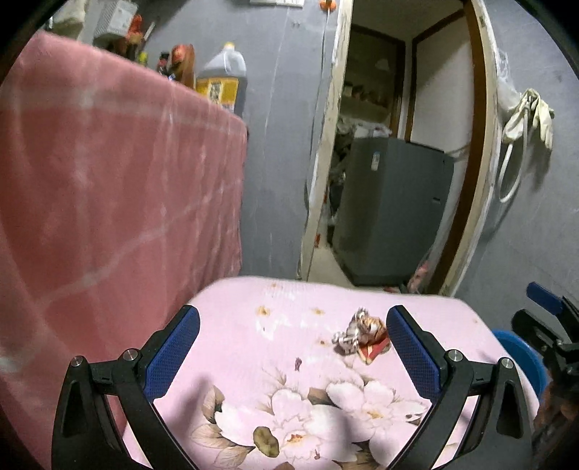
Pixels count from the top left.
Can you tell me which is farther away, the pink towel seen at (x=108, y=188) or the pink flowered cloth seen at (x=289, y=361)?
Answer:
the pink flowered cloth
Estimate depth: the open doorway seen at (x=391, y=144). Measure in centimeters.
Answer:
~91.1 centimeters
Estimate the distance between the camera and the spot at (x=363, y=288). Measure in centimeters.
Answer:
~124.5 centimeters
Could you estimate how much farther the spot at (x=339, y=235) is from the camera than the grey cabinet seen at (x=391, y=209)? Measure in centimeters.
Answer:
~46.2 centimeters
